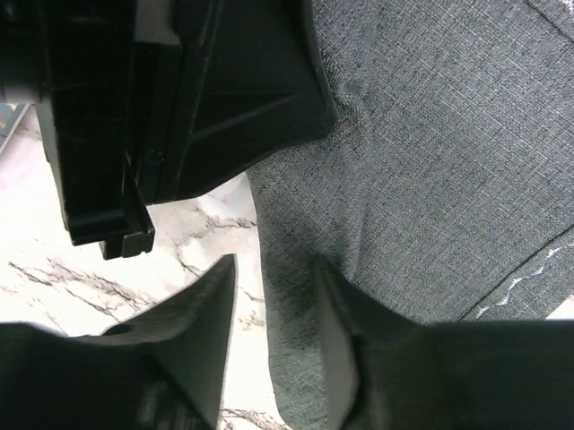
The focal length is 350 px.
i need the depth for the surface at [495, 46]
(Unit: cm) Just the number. 14.2
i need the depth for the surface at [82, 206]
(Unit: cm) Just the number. 6.7
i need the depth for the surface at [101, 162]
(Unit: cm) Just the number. 6.2
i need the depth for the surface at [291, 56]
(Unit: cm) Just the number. 9.9
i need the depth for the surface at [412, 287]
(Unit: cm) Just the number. 18.7
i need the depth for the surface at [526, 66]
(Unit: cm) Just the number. 14.3
